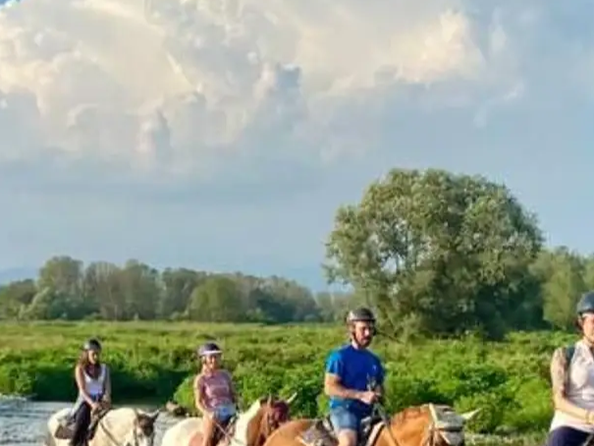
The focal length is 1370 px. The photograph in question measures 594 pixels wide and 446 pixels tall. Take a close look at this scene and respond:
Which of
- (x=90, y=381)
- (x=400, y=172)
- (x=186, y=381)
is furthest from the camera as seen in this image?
(x=400, y=172)

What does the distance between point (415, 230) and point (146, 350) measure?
77.1 ft

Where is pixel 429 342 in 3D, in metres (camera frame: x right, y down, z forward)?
(5.91, 5.38, 62.68)

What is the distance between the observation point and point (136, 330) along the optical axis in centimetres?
7380

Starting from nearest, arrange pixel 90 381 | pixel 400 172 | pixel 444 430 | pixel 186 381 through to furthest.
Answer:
pixel 444 430
pixel 90 381
pixel 186 381
pixel 400 172

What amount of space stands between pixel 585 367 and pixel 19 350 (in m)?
42.8

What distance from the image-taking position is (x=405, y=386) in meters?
35.4

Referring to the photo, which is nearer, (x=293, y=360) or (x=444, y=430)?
(x=444, y=430)

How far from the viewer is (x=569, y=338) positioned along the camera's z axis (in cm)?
6738

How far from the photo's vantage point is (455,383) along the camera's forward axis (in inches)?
1402

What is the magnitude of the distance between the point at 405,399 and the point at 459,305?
35.1 m

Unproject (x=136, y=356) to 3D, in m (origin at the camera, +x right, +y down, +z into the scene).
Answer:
(-5.55, 4.61, 47.23)

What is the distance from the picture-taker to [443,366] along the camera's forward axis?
38166 millimetres

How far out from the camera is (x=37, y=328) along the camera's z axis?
7868 centimetres

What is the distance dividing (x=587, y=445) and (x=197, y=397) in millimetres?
8060

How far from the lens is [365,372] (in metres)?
13.8

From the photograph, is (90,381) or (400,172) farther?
(400,172)

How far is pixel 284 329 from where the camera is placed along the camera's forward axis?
78787mm

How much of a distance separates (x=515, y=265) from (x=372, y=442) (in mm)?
57315

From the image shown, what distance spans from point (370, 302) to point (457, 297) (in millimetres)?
5187

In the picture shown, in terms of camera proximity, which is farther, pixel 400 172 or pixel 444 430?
pixel 400 172

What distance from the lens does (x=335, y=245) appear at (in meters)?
71.0

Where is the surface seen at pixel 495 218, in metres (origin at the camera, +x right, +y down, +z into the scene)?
(10.03, -0.23, 71.07)
